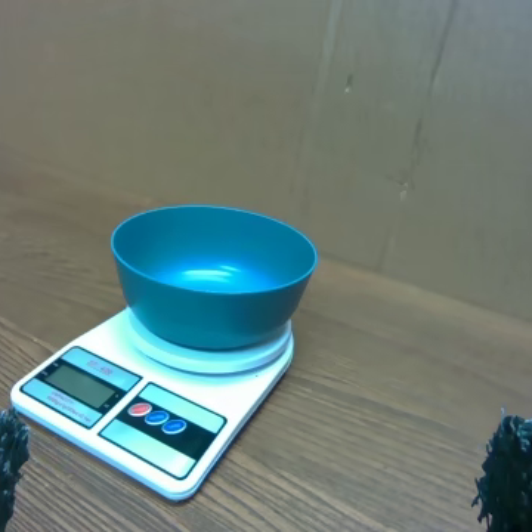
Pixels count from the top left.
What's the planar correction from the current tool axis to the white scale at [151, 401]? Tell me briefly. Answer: The gripper should go 78 mm left and 156 mm down.
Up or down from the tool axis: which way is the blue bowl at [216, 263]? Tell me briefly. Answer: Shift down.
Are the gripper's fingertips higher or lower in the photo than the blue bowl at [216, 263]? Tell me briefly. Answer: The gripper's fingertips are lower in the photo.
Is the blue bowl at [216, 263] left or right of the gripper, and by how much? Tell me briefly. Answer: Around 46 mm left.
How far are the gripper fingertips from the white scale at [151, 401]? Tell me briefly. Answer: 260 mm in a straight line.
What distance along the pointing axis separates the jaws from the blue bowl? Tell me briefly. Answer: 358 mm ahead.
